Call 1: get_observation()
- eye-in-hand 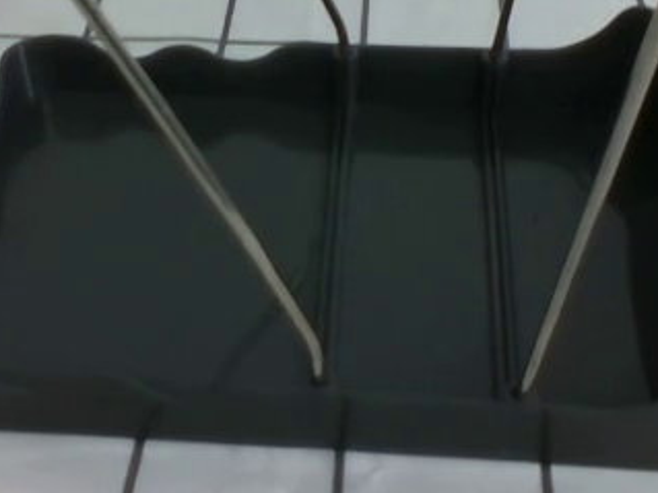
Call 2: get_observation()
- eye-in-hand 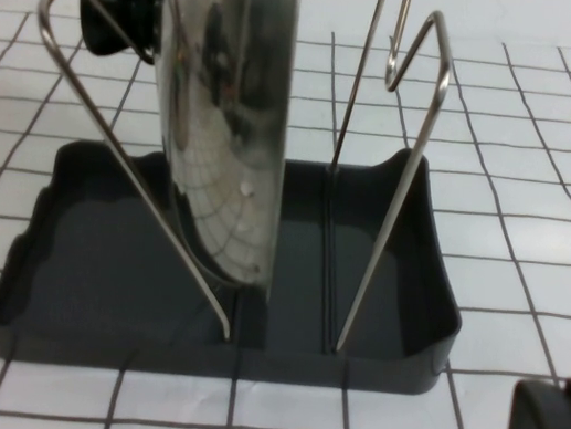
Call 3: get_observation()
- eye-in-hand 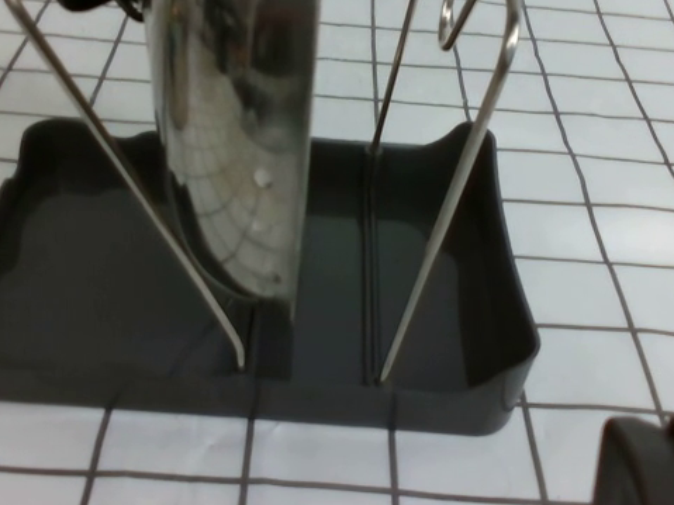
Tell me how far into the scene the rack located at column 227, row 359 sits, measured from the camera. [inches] 12.7 inches
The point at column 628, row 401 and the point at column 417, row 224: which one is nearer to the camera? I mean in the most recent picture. The point at column 628, row 401
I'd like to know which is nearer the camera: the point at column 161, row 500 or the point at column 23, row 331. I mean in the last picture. The point at column 161, row 500
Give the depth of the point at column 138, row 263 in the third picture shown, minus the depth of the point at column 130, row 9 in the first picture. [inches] -3.9 inches
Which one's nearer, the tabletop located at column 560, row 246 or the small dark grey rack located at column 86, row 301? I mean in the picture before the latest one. The small dark grey rack
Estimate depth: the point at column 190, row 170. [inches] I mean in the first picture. 15.1 inches
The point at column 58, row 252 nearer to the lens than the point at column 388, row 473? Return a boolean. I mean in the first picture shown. False
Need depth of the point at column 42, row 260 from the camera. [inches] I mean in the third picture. 13.8 inches
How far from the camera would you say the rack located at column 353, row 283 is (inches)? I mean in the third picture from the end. 13.9 inches
